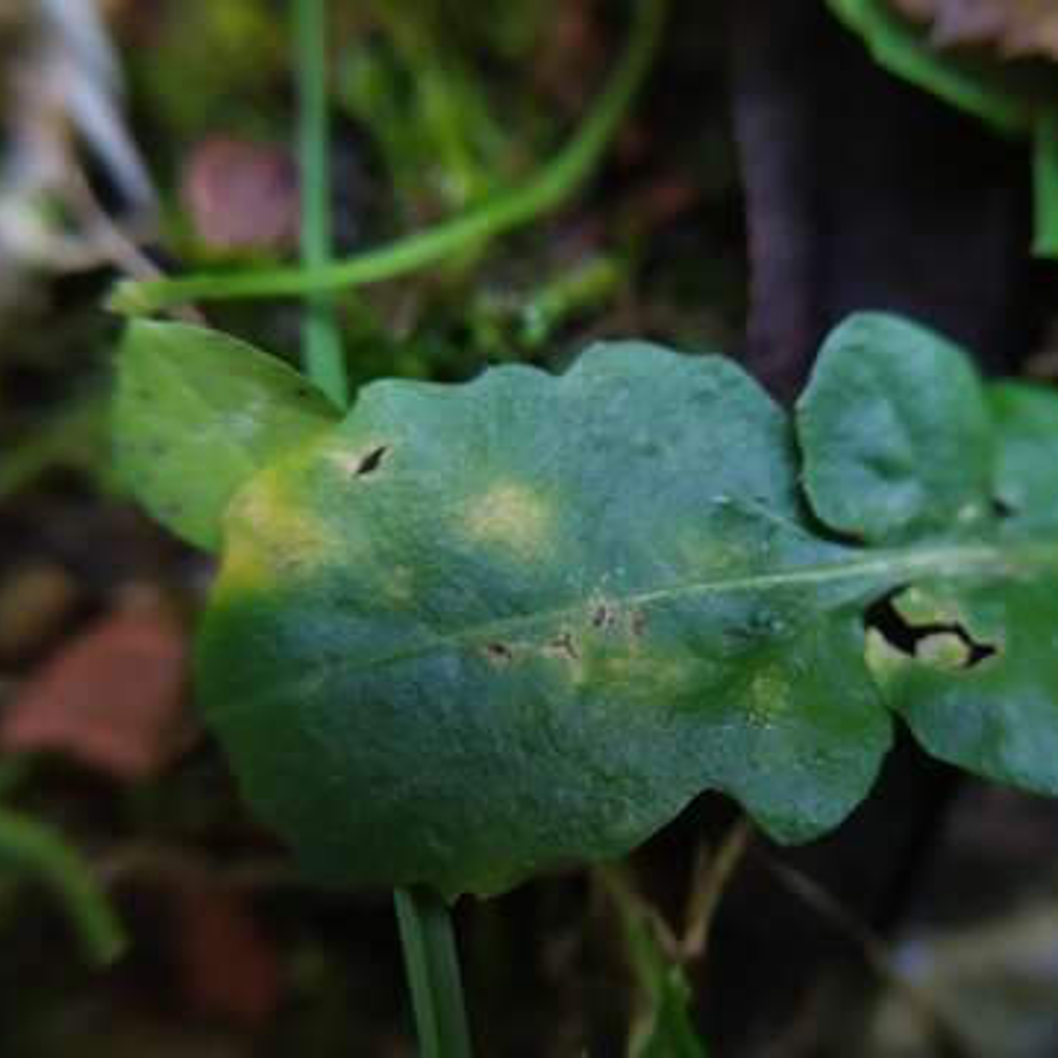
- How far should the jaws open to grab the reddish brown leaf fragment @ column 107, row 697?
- 0.010 m
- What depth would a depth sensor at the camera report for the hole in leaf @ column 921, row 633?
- 0.113 m
